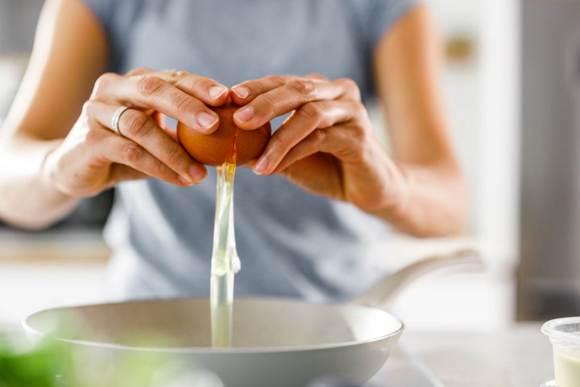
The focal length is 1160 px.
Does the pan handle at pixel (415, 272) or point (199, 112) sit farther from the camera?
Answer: The pan handle at pixel (415, 272)
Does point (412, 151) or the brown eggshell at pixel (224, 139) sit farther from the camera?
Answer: Point (412, 151)
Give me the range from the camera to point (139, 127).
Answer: 73.4 cm
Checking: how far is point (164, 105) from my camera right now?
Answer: 72.3 cm
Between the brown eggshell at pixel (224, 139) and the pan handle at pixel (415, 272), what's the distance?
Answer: 18.6 cm
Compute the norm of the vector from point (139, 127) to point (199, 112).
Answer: 4.7 cm
